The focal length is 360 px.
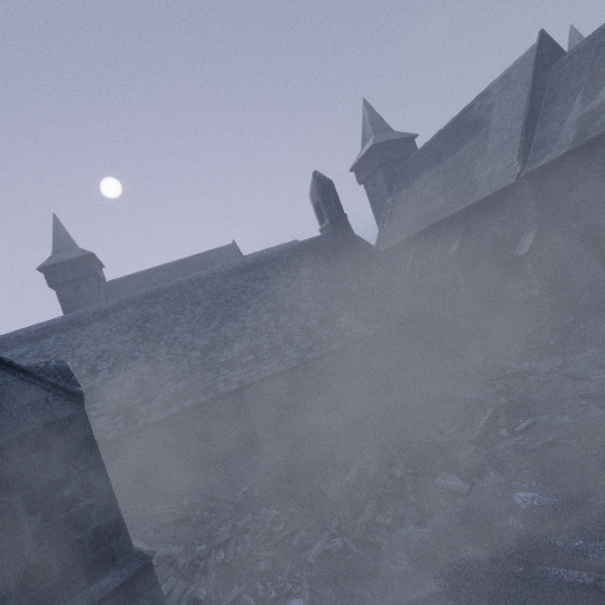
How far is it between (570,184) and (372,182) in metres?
17.6

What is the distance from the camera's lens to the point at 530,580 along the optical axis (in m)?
5.08

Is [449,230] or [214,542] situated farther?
[449,230]

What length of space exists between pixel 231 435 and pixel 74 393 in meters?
10.4

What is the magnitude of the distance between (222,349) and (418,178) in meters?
19.3

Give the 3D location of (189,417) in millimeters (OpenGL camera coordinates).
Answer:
(-4524, -4612, -14055)

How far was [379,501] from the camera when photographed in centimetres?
792

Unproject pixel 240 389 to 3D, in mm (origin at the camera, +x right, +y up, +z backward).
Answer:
(-2556, -3576, -14637)

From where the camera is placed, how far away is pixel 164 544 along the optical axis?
8980 millimetres

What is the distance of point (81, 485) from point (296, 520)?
17.5ft

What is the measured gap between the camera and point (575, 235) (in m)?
16.6

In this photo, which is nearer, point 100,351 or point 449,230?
point 100,351

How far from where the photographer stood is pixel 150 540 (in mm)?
9219

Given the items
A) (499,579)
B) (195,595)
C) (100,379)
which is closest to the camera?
(499,579)

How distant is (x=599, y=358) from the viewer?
1273 centimetres

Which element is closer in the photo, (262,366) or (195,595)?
(195,595)

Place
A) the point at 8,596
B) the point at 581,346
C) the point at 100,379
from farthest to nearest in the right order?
the point at 100,379 → the point at 581,346 → the point at 8,596

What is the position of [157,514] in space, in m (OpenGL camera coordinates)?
(-4.49, -6.57, -10.70)

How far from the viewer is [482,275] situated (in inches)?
834

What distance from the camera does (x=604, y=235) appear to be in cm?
1579

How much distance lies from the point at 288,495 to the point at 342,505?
1.84 meters

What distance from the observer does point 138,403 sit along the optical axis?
1416 cm

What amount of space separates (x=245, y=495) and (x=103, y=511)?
23.0 feet
